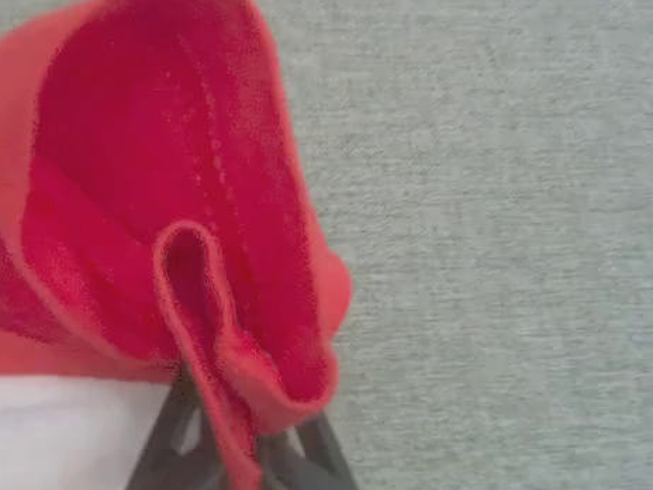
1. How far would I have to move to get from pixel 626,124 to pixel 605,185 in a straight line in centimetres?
about 1.9 centimeters
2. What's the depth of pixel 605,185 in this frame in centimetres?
about 17.1 centimeters
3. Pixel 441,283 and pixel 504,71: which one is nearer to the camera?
pixel 441,283
